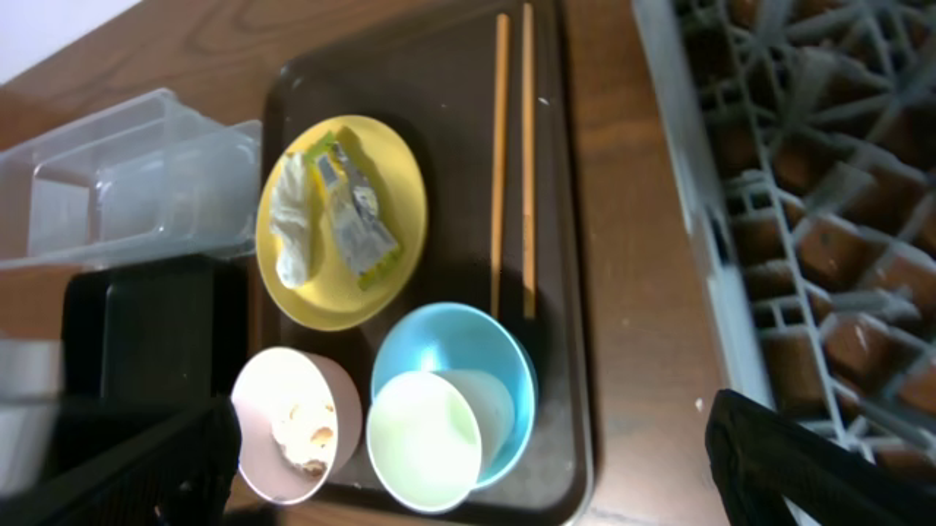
### Tell me whether the yellow plate at (x=329, y=306) is left or right of the end effector.
Left

